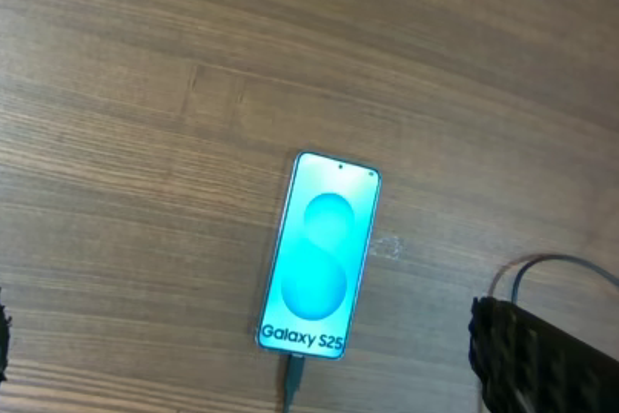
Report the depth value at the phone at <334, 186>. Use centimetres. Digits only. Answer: 37.6
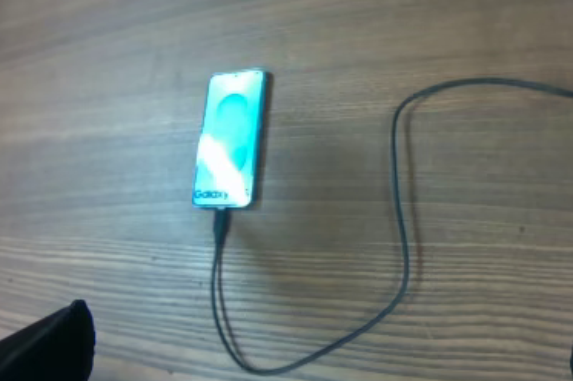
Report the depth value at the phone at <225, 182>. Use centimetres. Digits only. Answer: 49.8
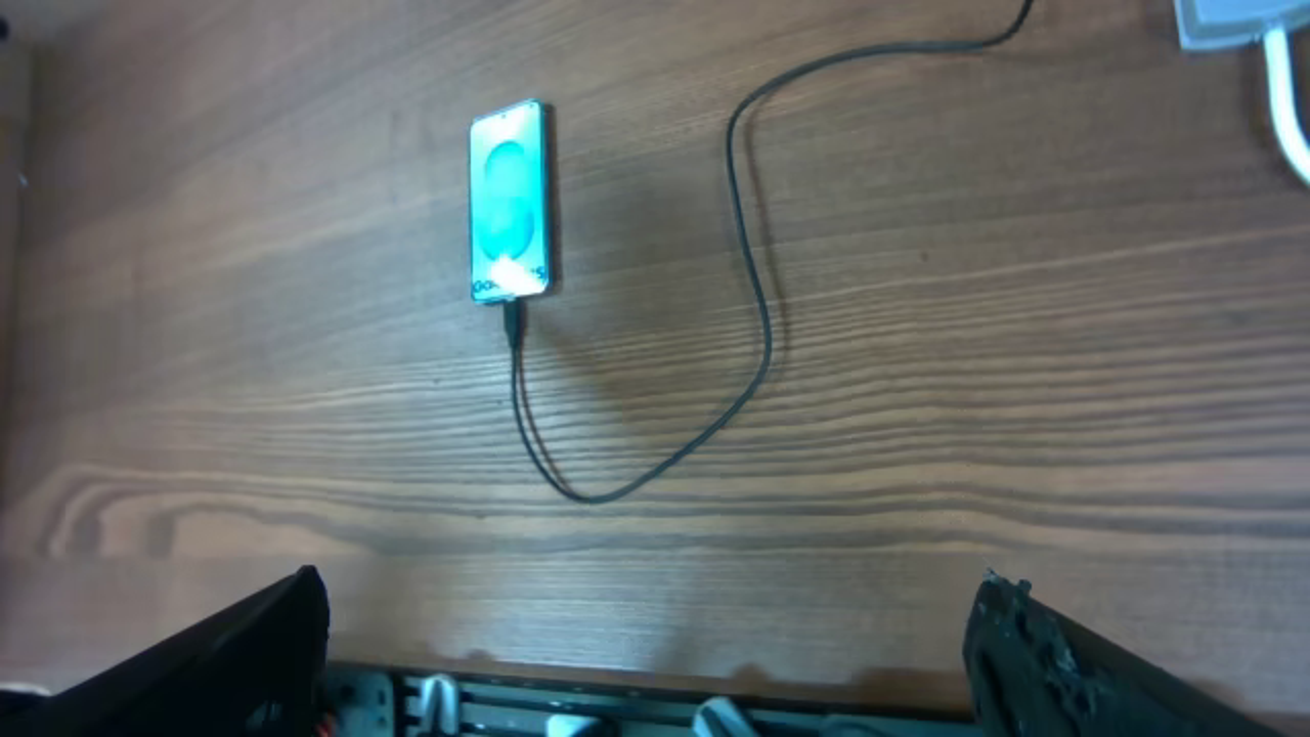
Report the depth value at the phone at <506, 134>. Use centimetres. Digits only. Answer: 49.9
